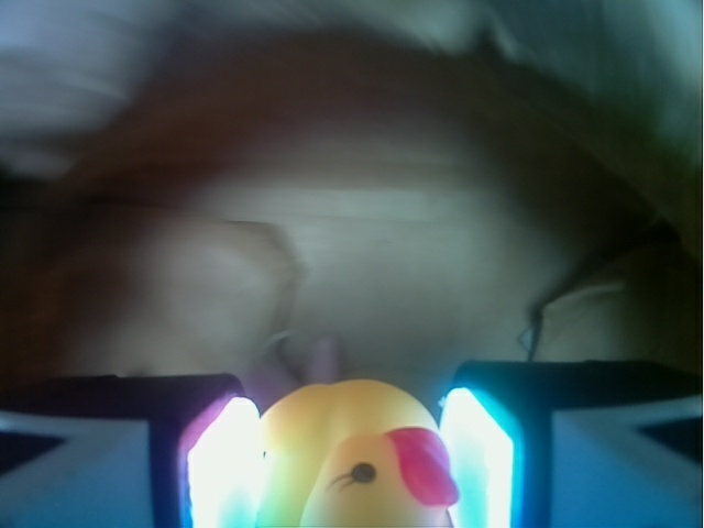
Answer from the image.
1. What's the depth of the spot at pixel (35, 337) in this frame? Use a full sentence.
From where the picture was taken, the spot at pixel (35, 337) is about 0.145 m away.
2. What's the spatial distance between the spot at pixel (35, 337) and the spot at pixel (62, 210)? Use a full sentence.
The estimated distance from the spot at pixel (62, 210) to the spot at pixel (35, 337) is 0.056 m.
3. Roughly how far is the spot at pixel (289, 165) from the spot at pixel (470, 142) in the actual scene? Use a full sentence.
Going straight from the spot at pixel (289, 165) to the spot at pixel (470, 142) covers 0.063 m.
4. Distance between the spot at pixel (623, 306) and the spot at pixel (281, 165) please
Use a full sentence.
A string stretched from the spot at pixel (623, 306) to the spot at pixel (281, 165) would measure 0.141 m.
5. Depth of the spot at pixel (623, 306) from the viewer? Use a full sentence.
In this image, the depth of the spot at pixel (623, 306) is roughly 0.133 m.
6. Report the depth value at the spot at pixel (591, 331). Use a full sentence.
In camera coordinates, the spot at pixel (591, 331) has a depth of 0.135 m.
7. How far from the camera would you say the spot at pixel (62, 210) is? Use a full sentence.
From the lens, the spot at pixel (62, 210) is about 0.139 m away.
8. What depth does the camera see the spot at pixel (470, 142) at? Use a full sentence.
In this image, the depth of the spot at pixel (470, 142) is roughly 0.121 m.
